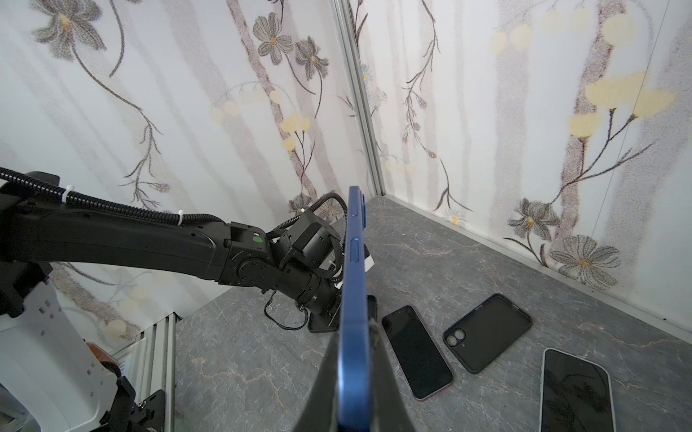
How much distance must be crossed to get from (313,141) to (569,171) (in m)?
0.613

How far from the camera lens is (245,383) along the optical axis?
469 millimetres

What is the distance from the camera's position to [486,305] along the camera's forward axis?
0.470 meters

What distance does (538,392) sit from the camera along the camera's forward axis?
13.85 inches

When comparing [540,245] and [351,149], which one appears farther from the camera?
[351,149]

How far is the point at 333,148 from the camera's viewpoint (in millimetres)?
798

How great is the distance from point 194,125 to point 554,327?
823mm

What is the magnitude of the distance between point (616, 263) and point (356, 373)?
585 mm

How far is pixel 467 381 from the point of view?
38.6 cm

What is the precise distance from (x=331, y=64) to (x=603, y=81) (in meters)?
0.597

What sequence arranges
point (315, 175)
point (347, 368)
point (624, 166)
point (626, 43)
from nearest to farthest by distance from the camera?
point (347, 368) < point (626, 43) < point (624, 166) < point (315, 175)

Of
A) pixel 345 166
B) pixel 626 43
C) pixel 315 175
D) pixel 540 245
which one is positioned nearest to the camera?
pixel 626 43

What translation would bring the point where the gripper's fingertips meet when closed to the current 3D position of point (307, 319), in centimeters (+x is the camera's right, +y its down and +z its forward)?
(-10.5, 18.5, 45.1)

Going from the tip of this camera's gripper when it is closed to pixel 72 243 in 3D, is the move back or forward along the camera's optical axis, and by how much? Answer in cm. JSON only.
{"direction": "forward", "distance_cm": 14.8}

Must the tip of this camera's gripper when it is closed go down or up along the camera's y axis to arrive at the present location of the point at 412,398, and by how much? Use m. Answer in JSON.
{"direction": "down", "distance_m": 0.232}

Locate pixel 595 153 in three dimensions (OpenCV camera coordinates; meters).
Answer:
(0.385, -0.080, 0.392)

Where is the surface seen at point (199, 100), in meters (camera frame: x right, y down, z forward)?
(-0.361, -0.232, 0.565)

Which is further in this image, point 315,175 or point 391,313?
point 315,175

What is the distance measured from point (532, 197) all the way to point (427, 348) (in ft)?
1.153

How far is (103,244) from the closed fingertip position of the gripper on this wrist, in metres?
0.308

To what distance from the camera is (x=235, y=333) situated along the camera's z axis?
56.8 cm

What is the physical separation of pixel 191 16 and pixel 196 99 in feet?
0.500

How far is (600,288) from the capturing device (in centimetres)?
46.2

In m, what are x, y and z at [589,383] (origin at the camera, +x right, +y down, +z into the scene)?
(0.324, 0.230, 0.338)

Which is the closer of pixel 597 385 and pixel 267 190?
pixel 597 385

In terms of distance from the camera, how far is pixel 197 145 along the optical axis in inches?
23.24

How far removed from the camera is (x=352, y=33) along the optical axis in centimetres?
69.0
